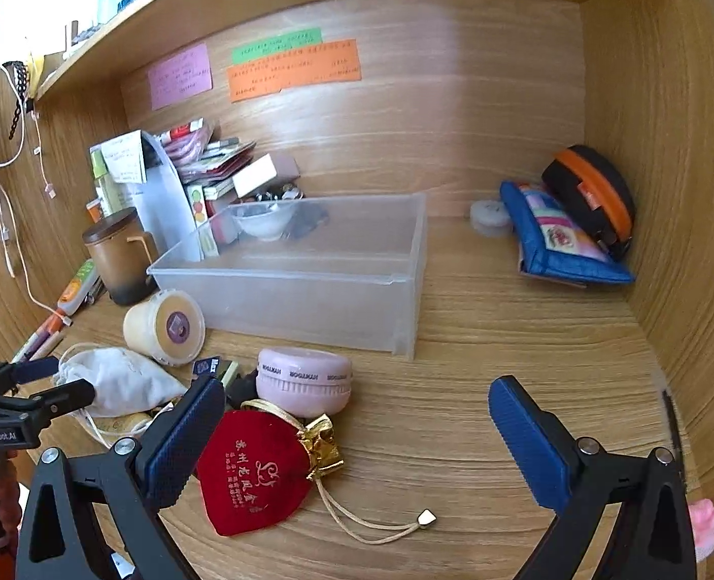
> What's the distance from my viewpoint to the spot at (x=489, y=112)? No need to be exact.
34 centimeters
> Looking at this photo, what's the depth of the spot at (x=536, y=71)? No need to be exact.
29 centimeters
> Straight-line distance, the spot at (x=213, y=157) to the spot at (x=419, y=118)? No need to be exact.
29 centimeters
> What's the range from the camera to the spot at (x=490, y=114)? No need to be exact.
34 centimeters
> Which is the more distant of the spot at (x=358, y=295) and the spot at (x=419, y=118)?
the spot at (x=419, y=118)
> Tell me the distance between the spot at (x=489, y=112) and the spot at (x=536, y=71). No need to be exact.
10 centimeters
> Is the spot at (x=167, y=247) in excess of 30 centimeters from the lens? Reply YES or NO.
YES
